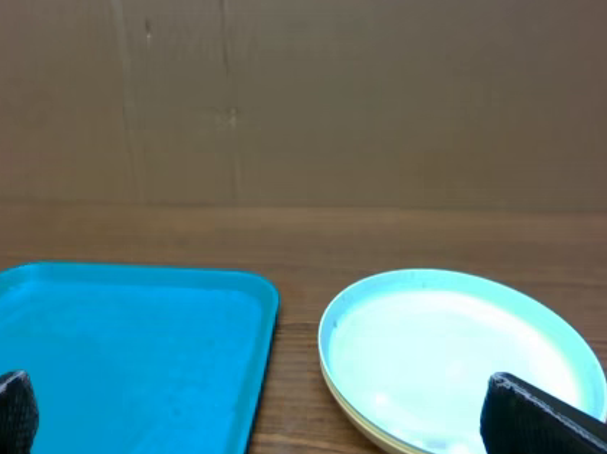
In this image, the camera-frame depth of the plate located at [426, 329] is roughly 37.8 cm.
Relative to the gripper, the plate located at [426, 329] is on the right.
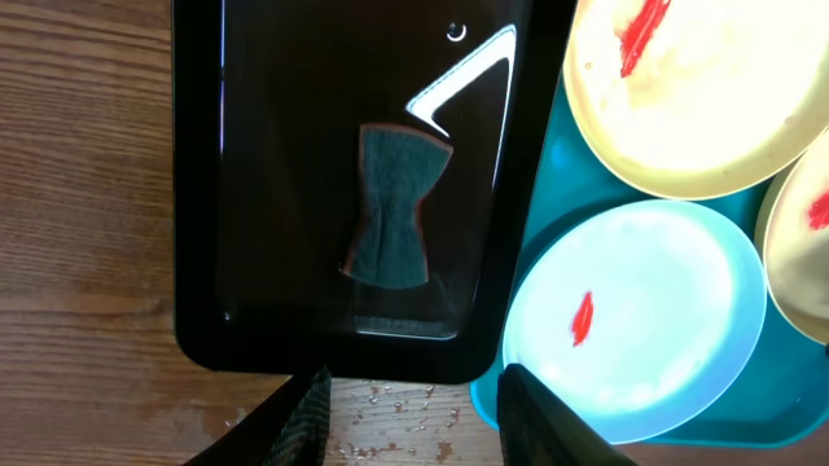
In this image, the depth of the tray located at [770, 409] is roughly 34.5 cm.
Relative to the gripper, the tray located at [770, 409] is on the right.
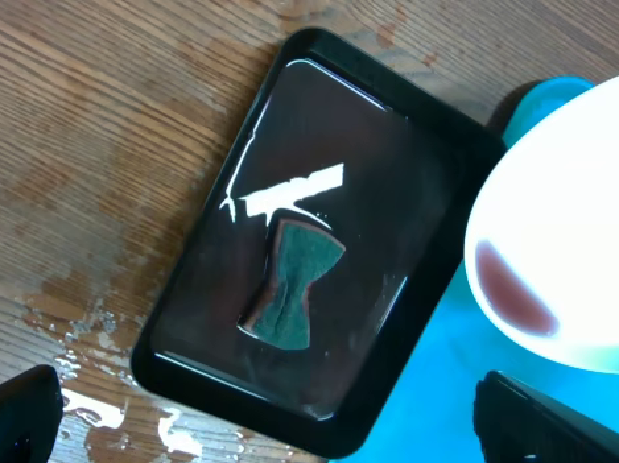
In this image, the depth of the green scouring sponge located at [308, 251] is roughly 30.8 cm.
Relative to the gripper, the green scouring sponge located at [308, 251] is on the right.
